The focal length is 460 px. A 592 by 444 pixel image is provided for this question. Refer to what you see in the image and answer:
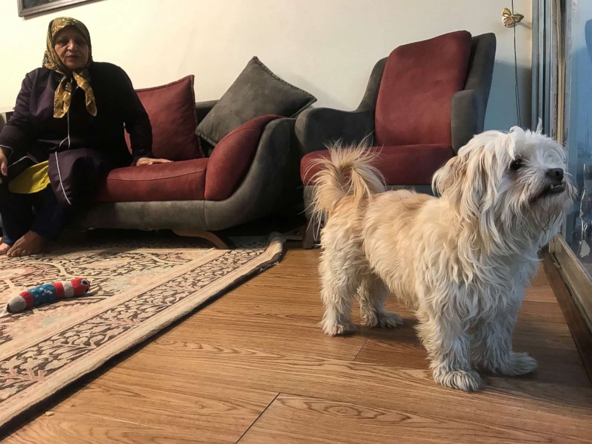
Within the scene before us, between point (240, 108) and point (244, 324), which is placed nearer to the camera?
point (244, 324)

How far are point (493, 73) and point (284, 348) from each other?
2.41m

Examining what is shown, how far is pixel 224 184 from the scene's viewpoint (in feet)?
7.96

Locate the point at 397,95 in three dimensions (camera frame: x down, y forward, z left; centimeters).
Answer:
(-79, 282, -63)

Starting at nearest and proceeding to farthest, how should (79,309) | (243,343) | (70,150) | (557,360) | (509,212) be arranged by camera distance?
(509,212)
(557,360)
(243,343)
(79,309)
(70,150)

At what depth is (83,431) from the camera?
0.97 meters

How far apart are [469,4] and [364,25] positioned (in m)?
0.68

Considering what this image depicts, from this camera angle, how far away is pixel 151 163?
280 centimetres

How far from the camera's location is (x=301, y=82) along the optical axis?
11.1 feet

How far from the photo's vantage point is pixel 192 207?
2.52 meters

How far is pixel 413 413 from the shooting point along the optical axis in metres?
0.96

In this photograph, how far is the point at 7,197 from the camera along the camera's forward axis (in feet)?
8.91

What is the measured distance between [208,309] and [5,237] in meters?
1.87

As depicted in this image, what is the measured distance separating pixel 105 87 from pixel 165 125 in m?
0.51

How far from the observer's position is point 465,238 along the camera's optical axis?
99 centimetres

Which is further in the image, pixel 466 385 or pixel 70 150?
pixel 70 150

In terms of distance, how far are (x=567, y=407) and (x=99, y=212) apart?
255 cm

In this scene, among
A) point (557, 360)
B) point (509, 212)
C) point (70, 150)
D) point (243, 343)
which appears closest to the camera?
point (509, 212)

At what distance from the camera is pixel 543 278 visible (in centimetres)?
180

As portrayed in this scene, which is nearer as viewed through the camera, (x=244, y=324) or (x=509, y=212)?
(x=509, y=212)

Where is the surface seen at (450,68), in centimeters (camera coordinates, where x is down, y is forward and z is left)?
(-90, 266, -90)

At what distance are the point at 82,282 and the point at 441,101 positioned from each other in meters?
2.10

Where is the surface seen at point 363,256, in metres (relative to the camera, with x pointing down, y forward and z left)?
(0.10, 1.34, -0.20)
